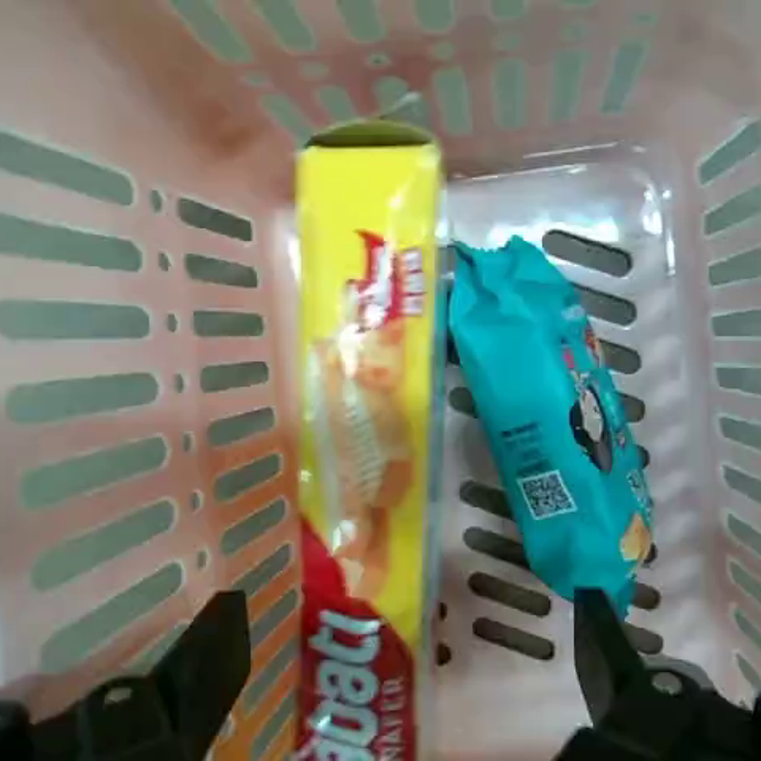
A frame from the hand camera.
The gripper needs to line up with the long yellow packet at 360,460; what side-to-side move does that take? Left: 1.2 cm
How far are the pincers' tips from the slim teal packet at 550,413? 6.6 cm
How far should the fingers shift up or down, in the wrist frame, to be in line with the long yellow packet at 360,460? Up: 3.8 cm
